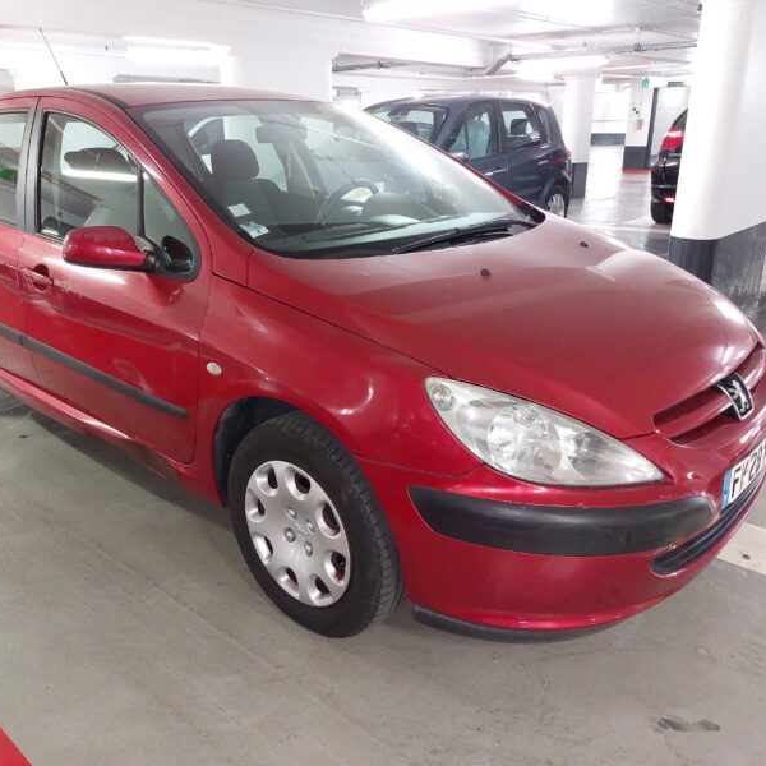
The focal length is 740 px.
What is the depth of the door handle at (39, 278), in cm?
269.2
